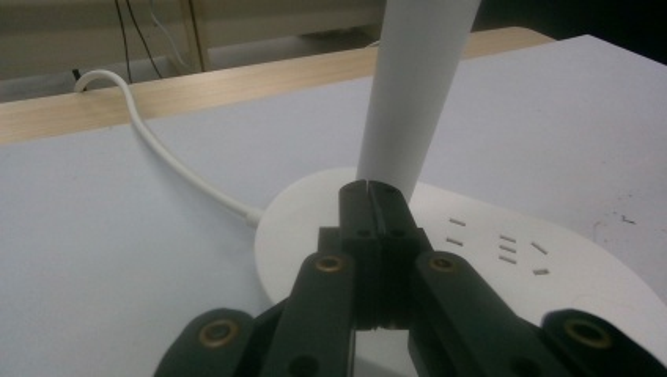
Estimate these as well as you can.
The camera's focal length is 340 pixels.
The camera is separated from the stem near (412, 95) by 0.092 meters.
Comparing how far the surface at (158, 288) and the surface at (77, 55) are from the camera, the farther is the surface at (77, 55).
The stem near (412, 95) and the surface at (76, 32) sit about 1.282 meters from each other.
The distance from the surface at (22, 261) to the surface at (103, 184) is 0.055 meters.
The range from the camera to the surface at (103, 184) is 0.199 meters.
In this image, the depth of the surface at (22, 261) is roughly 0.160 meters.
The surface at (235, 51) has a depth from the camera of 1.410 meters.
